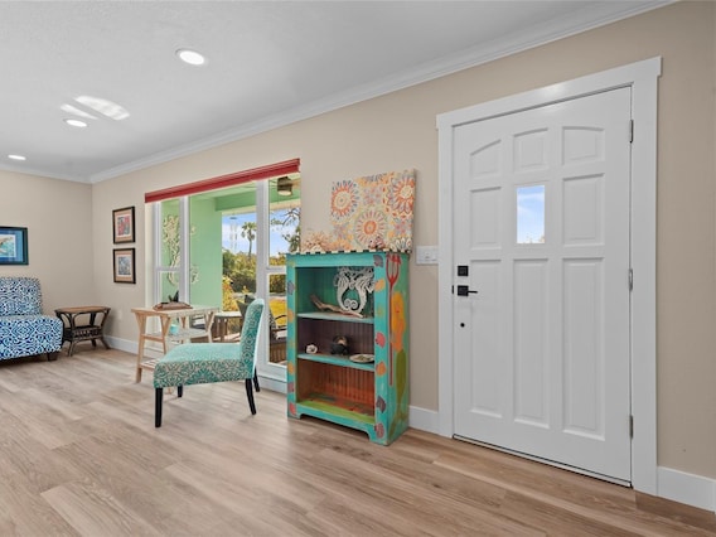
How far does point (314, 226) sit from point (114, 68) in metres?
1.67

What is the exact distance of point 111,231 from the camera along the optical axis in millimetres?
5240

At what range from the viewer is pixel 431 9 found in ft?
6.27

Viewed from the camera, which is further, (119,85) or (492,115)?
(119,85)

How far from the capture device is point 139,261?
15.8ft

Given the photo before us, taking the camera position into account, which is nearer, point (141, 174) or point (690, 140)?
point (690, 140)

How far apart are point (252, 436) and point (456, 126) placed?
2.40 m

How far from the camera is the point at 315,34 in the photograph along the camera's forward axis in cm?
213

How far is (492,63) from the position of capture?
2231 mm

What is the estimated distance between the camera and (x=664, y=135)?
172 cm

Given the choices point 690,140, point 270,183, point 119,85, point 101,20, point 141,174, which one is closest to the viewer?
point 690,140

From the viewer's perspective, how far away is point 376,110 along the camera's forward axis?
8.93ft

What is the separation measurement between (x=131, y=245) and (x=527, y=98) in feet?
15.9

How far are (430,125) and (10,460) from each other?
3190mm

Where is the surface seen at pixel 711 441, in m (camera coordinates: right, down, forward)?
(1.61, 0.79, 1.63)

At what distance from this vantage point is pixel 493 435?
2215 millimetres

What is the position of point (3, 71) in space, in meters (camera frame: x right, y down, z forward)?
(-2.34, -1.30, 2.56)

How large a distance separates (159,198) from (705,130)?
15.9ft

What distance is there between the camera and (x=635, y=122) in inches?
70.0

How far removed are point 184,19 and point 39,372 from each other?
4.00 meters

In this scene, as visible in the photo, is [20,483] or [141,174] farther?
[141,174]

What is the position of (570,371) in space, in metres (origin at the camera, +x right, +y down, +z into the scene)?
(1.15, 0.56, 1.97)

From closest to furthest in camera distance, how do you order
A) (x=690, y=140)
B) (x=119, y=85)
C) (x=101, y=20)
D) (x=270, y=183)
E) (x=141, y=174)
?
(x=690, y=140), (x=101, y=20), (x=119, y=85), (x=270, y=183), (x=141, y=174)
